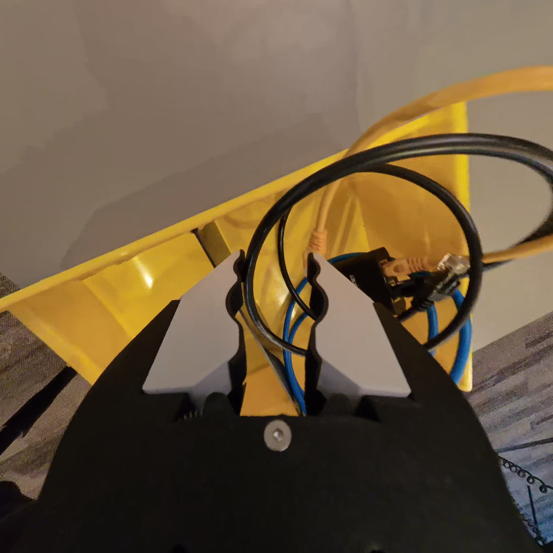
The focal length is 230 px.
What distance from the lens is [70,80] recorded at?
6.20 inches

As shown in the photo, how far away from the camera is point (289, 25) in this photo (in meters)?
0.164

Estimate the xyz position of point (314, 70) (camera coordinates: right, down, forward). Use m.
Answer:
(0.029, -0.156, 0.176)

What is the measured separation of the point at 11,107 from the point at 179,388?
233 mm

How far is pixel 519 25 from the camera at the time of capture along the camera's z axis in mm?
184

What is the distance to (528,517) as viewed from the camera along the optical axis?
2435mm

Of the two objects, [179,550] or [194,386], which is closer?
[179,550]

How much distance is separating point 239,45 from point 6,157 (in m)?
0.187

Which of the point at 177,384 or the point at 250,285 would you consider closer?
the point at 177,384

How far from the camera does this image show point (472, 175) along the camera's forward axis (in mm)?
228

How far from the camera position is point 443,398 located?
0.061 m

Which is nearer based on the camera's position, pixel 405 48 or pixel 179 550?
pixel 179 550

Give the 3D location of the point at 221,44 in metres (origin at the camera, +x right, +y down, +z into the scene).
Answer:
(-0.039, -0.162, 0.162)

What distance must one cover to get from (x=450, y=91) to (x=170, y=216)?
0.195 meters

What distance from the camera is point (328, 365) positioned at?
0.069 m

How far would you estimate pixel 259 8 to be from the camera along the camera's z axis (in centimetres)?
15.8
